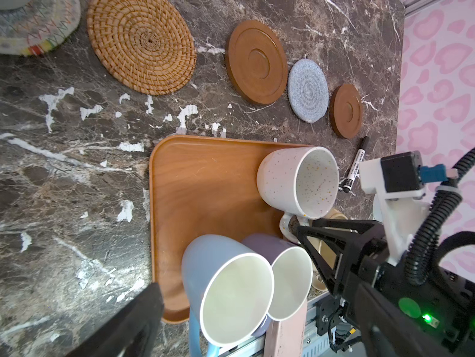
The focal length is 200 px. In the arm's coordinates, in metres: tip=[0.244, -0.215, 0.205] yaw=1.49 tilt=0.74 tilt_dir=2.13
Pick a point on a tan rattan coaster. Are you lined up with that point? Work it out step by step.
Tan rattan coaster: at (140, 38)
Going straight down, the gripper lands at: (165, 215)
Gap right in the picture ≈ -0.021 m
Gap up in the picture ≈ 0.187 m
Picture right, in the arm's axes = (cos(yaw), sin(yaw)) = (cos(1.49), sin(1.49)) = (0.081, 0.997)
Picture up, in the arm's axes = (-sin(yaw), cos(yaw)) = (-0.997, 0.081)
Move = gap right * picture right + gap up * picture up = -0.021 * (0.081, 0.997) + 0.187 * (-0.997, 0.081) = (-0.188, -0.006) m
New position = tip + move = (0.244, -0.215) + (-0.188, -0.006) = (0.056, -0.221) m
Distance to move = sqrt((-0.188)^2 + (-0.006)^2) = 0.188 m
Lined up (within 0.02 m)? 0.188 >= 0.02, so no
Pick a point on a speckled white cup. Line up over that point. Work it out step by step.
Speckled white cup: at (297, 162)
Going straight down, the gripper lands at: (165, 215)
Gap right in the picture ≈ 0.131 m
Gap up in the picture ≈ 0.060 m
Picture right, in the arm's axes = (cos(yaw), sin(yaw)) = (cos(1.49), sin(1.49)) = (0.081, 0.997)
Picture up, in the arm's axes = (-sin(yaw), cos(yaw)) = (-0.997, 0.081)
Move = gap right * picture right + gap up * picture up = 0.131 * (0.081, 0.997) + 0.060 * (-0.997, 0.081) = (-0.049, 0.135) m
New position = tip + move = (0.244, -0.215) + (-0.049, 0.135) = (0.195, -0.080) m
Distance to move = sqrt((-0.049)^2 + 0.135^2) = 0.144 m
Already lined up (within 0.02 m)? 0.144 >= 0.02, so no
